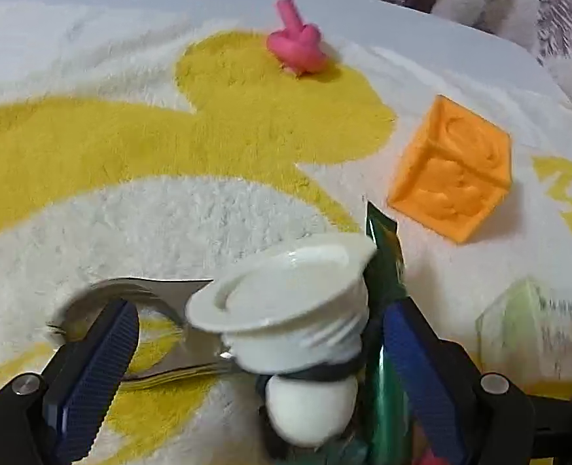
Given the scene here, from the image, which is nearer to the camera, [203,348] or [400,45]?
[203,348]

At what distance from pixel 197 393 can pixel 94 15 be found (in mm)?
299

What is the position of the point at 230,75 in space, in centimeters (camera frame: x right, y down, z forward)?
(-3.8, -10.6, 25.7)

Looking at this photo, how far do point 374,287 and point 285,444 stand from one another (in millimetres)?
66

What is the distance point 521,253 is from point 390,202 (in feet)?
0.331

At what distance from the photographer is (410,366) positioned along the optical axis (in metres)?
0.096

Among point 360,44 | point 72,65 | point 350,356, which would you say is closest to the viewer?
point 350,356

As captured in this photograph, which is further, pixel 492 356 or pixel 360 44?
pixel 360 44

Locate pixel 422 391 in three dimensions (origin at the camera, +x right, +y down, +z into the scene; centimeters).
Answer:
(3.3, 3.8, 8.7)

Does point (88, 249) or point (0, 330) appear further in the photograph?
point (88, 249)

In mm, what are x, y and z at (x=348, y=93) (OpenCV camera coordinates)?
(47, -101, 279)

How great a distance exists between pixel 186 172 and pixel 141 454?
13.8cm

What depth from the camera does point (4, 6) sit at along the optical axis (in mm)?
256

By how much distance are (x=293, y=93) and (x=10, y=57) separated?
8.26 inches

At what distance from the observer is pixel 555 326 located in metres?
0.147

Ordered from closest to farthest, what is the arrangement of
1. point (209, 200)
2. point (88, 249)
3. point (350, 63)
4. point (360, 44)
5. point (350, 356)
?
point (350, 356) < point (88, 249) < point (209, 200) < point (350, 63) < point (360, 44)

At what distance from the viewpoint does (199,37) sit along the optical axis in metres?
0.276

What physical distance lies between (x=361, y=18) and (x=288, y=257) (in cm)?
34.5

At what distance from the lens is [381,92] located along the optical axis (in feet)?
0.953

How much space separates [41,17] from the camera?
25.5 cm

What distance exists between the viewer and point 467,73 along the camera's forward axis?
0.365 meters

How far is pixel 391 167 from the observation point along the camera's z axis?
0.244 meters

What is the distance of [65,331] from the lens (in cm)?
12.9
